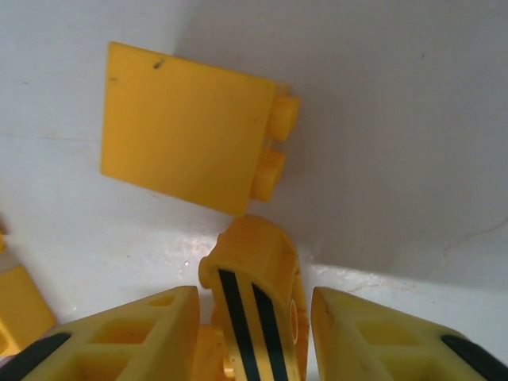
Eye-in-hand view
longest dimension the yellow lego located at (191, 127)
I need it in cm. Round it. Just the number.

5

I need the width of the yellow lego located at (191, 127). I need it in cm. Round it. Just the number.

3

